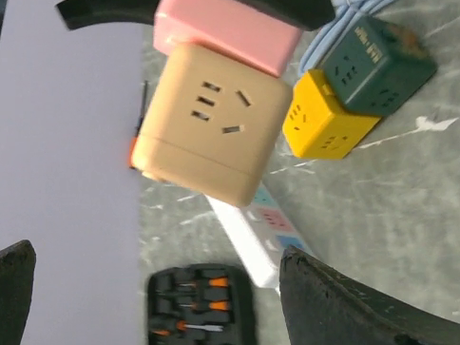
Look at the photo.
If the robot picked up the black plastic tool case at (201,320), which horizontal direction would it need to carry it to reach the green cube at (377,67)?
right
hey, quick one: if someone slid the tan plastic cube adapter over to the green cube at (377,67), would it be getting closer to the camera or farther from it?
farther
Relative to the tan plastic cube adapter, which way is the green cube at (377,67) in the photo: right or left?
right
